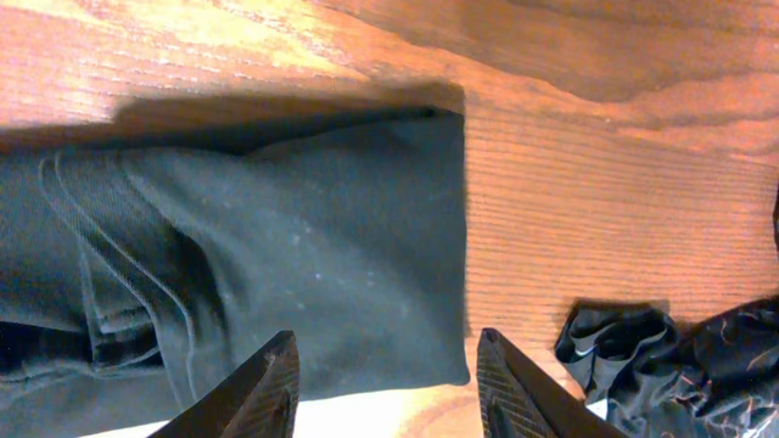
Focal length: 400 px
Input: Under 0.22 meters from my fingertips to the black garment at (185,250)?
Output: Yes.
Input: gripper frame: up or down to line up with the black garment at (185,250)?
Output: Down.
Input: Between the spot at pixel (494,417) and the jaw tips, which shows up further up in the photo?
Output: The jaw tips.
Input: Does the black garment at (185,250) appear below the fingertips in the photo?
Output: No.
